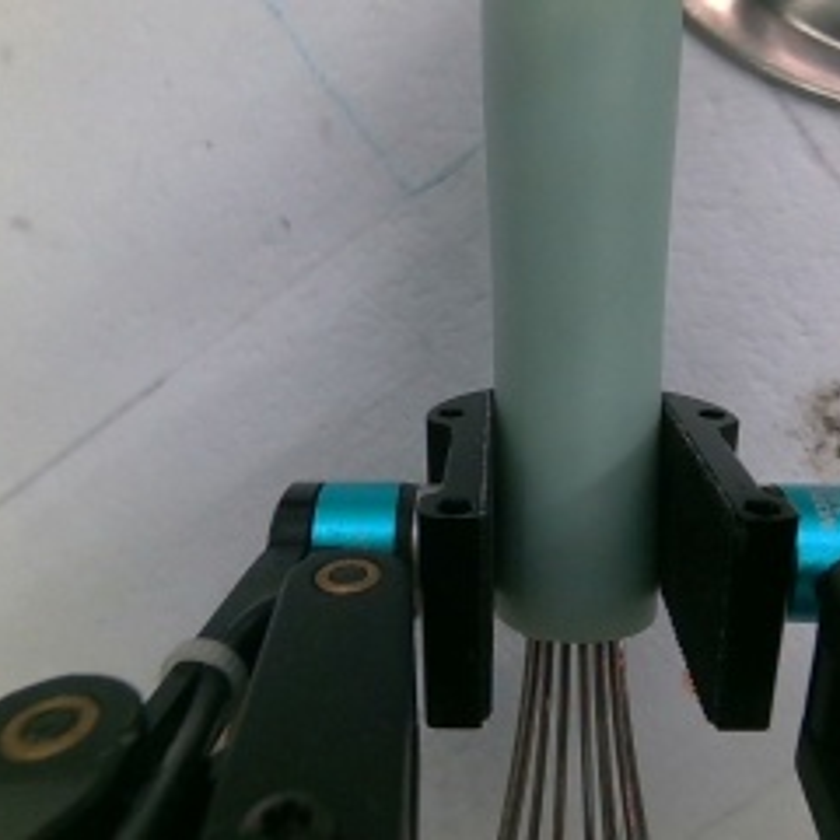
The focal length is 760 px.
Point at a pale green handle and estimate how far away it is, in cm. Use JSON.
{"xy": [579, 54], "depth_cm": 7.8}
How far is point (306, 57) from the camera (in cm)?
13.6
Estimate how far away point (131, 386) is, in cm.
13.8
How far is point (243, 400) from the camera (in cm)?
13.7
